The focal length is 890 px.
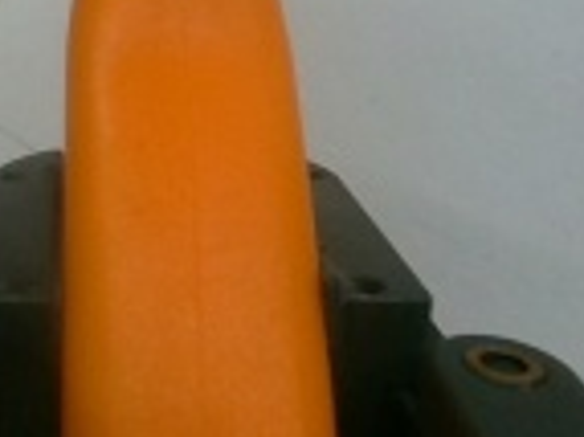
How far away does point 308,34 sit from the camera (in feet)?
0.79

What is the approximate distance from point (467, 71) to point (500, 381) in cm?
17.1

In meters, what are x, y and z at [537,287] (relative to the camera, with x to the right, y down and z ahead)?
(0.050, 0.014, 0.208)

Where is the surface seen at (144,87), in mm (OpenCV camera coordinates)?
(-14, -13, 86)

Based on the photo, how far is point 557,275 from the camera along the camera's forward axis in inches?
8.25

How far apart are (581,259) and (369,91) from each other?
0.06 meters

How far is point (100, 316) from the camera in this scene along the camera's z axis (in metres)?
0.08

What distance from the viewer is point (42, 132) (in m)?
0.22

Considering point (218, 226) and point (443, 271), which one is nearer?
point (218, 226)

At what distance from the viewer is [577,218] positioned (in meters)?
0.22

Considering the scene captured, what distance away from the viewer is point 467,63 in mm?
237

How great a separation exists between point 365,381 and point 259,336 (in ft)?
0.04

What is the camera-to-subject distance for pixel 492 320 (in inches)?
8.01

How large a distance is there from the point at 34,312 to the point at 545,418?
0.132 ft

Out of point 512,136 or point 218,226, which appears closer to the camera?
point 218,226

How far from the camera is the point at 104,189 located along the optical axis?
81mm

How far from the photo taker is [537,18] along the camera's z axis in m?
0.24

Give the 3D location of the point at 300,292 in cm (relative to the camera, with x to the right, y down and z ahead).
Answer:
(0.0, 0.6, 8.1)
